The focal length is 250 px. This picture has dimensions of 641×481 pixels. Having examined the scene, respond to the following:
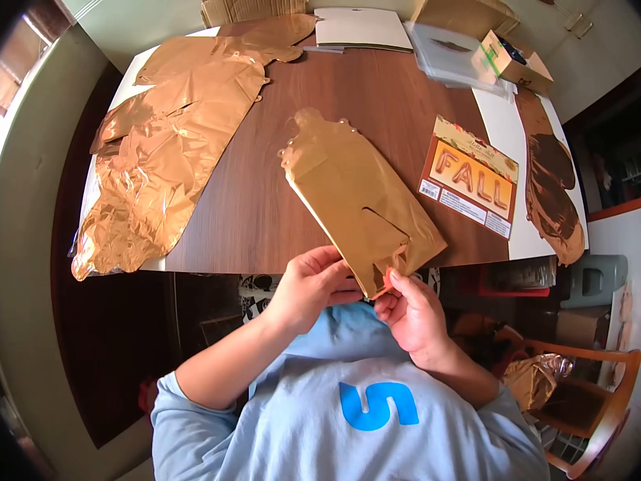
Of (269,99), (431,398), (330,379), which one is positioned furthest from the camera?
(269,99)

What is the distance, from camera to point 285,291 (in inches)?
10.27

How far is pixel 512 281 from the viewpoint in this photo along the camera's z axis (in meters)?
0.54

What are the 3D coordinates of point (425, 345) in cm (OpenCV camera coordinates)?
(12.4, 12.7, 25.7)

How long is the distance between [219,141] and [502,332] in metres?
0.96

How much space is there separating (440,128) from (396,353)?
0.38 metres

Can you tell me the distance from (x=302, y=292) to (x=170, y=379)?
0.21 m

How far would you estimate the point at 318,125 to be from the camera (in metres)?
0.35

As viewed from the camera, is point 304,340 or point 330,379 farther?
point 304,340

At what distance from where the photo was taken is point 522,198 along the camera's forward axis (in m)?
0.34

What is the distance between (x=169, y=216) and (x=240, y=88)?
9.84 inches

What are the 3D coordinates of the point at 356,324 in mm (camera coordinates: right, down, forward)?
(63, 150, 416)

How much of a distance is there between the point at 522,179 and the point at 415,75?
0.942 feet

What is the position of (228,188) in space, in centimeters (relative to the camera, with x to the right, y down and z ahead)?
(-13.5, -7.5, 33.9)

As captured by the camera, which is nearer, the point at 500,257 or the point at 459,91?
the point at 500,257

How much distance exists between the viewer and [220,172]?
1.124 feet

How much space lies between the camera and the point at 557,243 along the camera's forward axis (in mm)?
327

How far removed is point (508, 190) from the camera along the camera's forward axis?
0.34m

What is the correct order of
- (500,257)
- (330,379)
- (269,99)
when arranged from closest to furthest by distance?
1. (330,379)
2. (500,257)
3. (269,99)

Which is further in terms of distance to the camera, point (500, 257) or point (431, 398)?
point (500, 257)

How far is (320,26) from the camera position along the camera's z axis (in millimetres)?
371

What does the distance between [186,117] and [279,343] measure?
15.87 inches

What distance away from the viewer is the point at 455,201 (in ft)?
1.10
